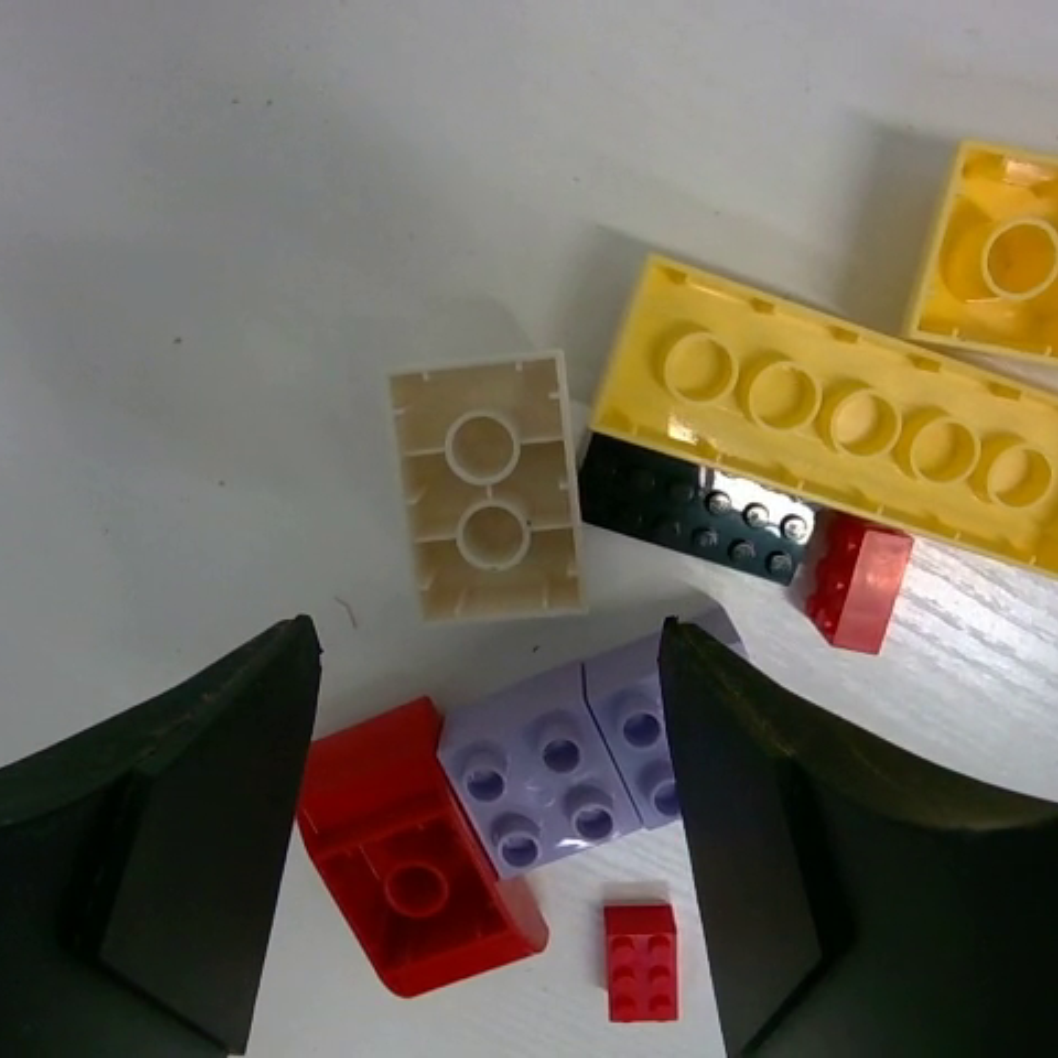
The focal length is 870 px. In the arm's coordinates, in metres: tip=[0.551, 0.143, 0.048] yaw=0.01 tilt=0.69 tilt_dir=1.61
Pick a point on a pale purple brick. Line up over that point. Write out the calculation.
Pale purple brick: at (571, 776)
Going straight down, the gripper lands at: (489, 618)
Offset right in the image ~ 0.016 m
Offset up in the image ~ -0.032 m
Image right, in the arm's axes = (cos(yaw), sin(yaw)) = (cos(0.01), sin(0.01)) = (1.000, 0.010)
Image up, in the arm's axes = (-sin(yaw), cos(yaw)) = (-0.010, 1.000)
Move = offset right * image right + offset up * image up = 0.016 * (1.000, 0.010) + (-0.032) * (-0.010, 1.000) = (0.016, -0.032) m
Goal = tip + move = (0.551, 0.143) + (0.016, -0.032) = (0.567, 0.111) m
Distance to move = sqrt(0.016**2 + (-0.032)**2) = 0.036 m
Lined up to begin with (within 0.02 m)? 0.036 >= 0.02, so no
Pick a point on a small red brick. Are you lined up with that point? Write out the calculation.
Small red brick: at (642, 962)
Going straight down, the gripper lands at: (489, 618)
Offset right in the image ~ 0.032 m
Offset up in the image ~ -0.085 m
Image right, in the arm's axes = (cos(yaw), sin(yaw)) = (cos(0.01), sin(0.01)) = (1.000, 0.010)
Image up, in the arm's axes = (-sin(yaw), cos(yaw)) = (-0.010, 1.000)
Move = offset right * image right + offset up * image up = 0.032 * (1.000, 0.010) + (-0.085) * (-0.010, 1.000) = (0.033, -0.085) m
Goal = tip + move = (0.551, 0.143) + (0.033, -0.085) = (0.584, 0.058) m
Distance to move = sqrt(0.033**2 + (-0.085)**2) = 0.091 m
Lined up (within 0.02 m)? 0.091 >= 0.02, so no
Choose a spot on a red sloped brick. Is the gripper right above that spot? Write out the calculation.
Red sloped brick: at (417, 871)
Going straight down, the gripper lands at: (489, 618)
Offset right in the image ~ -0.016 m
Offset up in the image ~ -0.055 m
Image right, in the arm's axes = (cos(yaw), sin(yaw)) = (cos(0.01), sin(0.01)) = (1.000, 0.010)
Image up, in the arm's axes = (-sin(yaw), cos(yaw)) = (-0.010, 1.000)
Move = offset right * image right + offset up * image up = -0.016 * (1.000, 0.010) + (-0.055) * (-0.010, 1.000) = (-0.015, -0.055) m
Goal = tip + move = (0.551, 0.143) + (-0.015, -0.055) = (0.536, 0.088) m
Distance to move = sqrt((-0.015)**2 + (-0.055)**2) = 0.057 m
Lined up (within 0.02 m)? 0.057 >= 0.02, so no
